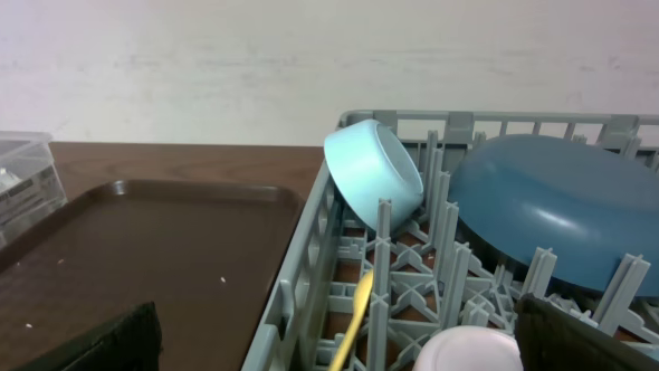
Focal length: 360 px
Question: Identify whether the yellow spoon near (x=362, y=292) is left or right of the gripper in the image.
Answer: right

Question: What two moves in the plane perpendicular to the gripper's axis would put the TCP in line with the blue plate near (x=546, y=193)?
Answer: 16.3 cm to the right and 3.8 cm down

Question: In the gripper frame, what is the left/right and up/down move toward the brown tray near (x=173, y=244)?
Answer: 17.4 cm to the left and 13.9 cm down

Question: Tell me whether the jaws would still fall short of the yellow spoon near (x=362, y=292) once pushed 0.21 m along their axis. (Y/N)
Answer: N

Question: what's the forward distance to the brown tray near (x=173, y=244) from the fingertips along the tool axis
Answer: ~26.8 cm

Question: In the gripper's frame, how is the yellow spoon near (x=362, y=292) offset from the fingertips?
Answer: 2.4 cm to the right, 11.4 cm down and 15.8 cm forward

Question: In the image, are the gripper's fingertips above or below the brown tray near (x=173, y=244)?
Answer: below

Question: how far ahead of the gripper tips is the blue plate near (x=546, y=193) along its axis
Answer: ~17.9 cm

